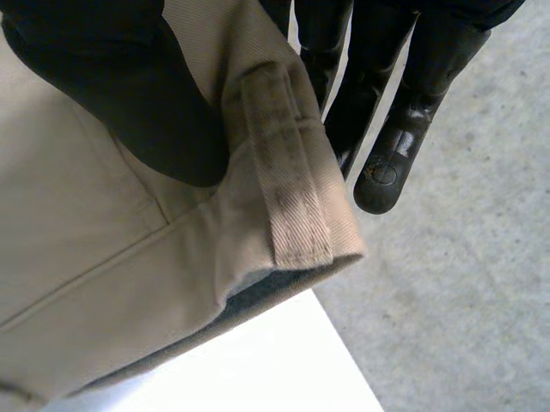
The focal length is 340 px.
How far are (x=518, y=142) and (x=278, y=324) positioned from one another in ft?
1.639

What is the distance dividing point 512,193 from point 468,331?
9.94 inches

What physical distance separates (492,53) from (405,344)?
53.9 centimetres

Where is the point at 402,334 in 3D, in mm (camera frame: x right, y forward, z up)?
(250, 643, -251)

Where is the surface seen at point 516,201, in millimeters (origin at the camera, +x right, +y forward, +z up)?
(406, 556, 3)

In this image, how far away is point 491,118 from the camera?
0.563 m

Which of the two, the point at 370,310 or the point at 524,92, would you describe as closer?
the point at 524,92

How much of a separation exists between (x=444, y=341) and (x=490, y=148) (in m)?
0.353

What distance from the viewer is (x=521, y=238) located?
55.6 centimetres

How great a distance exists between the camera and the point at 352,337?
0.685 metres

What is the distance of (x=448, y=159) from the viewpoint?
595 mm

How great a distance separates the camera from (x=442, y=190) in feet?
1.973

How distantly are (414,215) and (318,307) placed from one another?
0.264 metres

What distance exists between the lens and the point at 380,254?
652 millimetres

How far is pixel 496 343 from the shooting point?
57.8 centimetres

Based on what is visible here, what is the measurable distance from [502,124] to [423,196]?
0.559ft

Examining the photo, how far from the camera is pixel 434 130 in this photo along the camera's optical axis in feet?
1.969

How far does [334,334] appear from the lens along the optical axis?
0.682 meters

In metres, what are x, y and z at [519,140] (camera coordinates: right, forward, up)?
(0.405, 0.549, 0.103)
